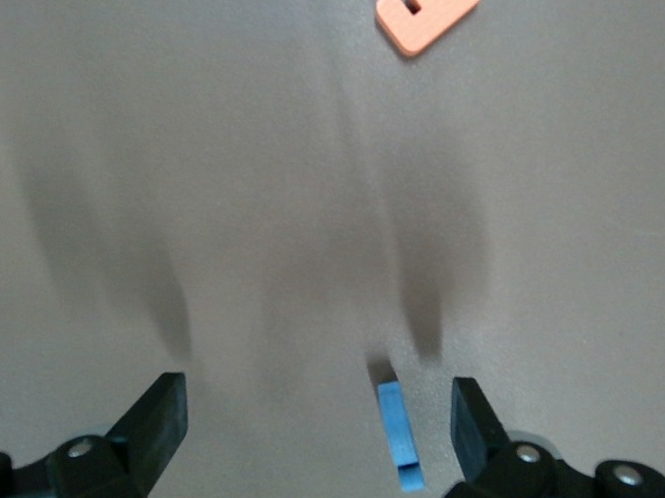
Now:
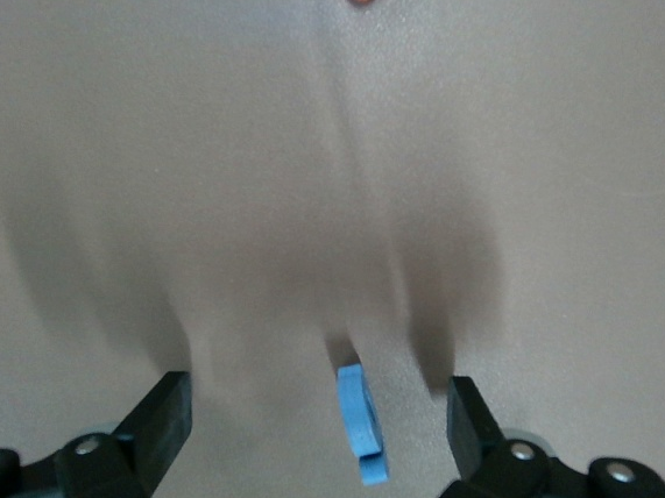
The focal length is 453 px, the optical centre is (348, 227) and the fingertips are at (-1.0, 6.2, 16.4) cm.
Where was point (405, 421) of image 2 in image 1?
[436, 434]
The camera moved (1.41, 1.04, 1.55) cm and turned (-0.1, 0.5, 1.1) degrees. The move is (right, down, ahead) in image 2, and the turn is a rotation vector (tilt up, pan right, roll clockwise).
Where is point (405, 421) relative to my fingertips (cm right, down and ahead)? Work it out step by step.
Same point in image 1: (436, 434)
Lens distortion: small
Without the rotation = (436, 434) rotated by (0.1, -0.5, -1.1) degrees = (436, 431)
Disparity in x = 436 - 405 = 31 px
Pixels from centre = 436 - 348 = 88 px
Depth = (focal length × move right - pixels from centre × move ahead) / disparity = (453 × 1.41 - 88 × 1.55) / 31 = (638.73 - 136.4) / 31 = 502.33 / 31 = 16.2 cm
Right of the camera = (x - centre x) × depth / focal length = (405 - 348) × 16.2 / 453 = 2.0 cm
Down from the camera = (y - centre y) × depth / focal length = (421 - 227) × 16.2 / 453 = 6.9 cm
From the fingertips = (right, down, depth) - fingertips = (2.0, 6.9, 16.2) - (-1.0, 6.2, 16.4) = (3.0, 0.7, -0.2) cm
Between the fingers? maybe
